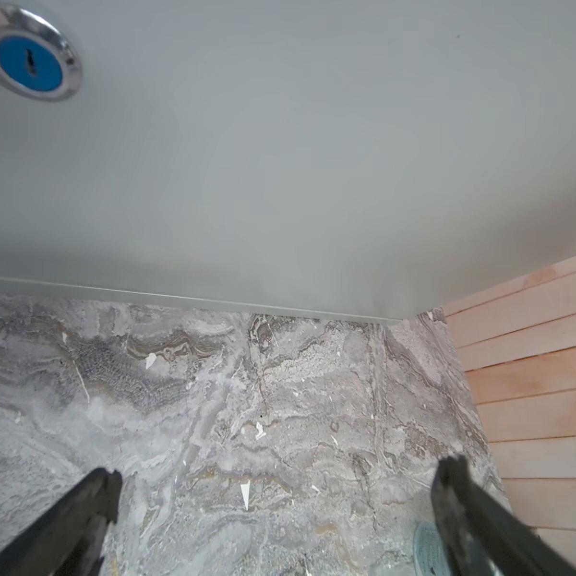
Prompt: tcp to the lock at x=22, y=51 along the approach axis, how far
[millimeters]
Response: It's 50mm.

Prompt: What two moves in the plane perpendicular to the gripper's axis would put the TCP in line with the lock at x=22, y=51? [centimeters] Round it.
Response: The gripper should go 7cm left and 10cm up.

